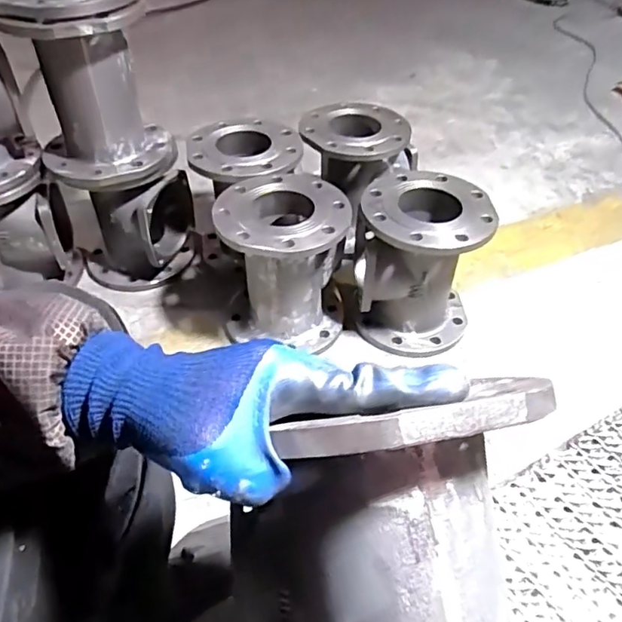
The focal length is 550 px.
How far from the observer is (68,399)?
270 millimetres

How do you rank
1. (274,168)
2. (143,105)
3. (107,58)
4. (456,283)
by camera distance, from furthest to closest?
(143,105) → (456,283) → (274,168) → (107,58)

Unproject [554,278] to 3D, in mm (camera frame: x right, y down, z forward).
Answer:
(512, -68, 1154)

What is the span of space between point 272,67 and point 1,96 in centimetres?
108.5

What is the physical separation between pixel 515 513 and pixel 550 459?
82mm

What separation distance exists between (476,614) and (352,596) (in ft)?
0.218

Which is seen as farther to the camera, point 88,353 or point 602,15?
point 602,15

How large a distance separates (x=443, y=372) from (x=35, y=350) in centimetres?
19.4

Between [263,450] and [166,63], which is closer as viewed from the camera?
[263,450]

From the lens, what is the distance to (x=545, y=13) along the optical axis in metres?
2.419

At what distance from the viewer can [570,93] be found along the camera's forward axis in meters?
1.826

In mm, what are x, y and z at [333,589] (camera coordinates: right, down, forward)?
(12, 149, 295)

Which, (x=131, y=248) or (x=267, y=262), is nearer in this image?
(x=267, y=262)

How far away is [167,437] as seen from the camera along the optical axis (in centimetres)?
25.4

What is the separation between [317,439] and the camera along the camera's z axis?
0.254 metres

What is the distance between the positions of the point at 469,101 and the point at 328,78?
0.464 metres

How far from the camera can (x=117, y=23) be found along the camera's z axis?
76.9 centimetres

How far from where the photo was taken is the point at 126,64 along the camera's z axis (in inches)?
34.37

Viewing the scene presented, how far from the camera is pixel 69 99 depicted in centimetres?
84.6

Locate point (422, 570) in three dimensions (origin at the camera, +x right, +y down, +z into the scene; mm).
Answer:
(58, 134, 284)

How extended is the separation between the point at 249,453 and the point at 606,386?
2.956ft

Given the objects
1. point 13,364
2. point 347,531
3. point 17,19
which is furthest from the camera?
point 17,19

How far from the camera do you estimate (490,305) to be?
42.77 inches
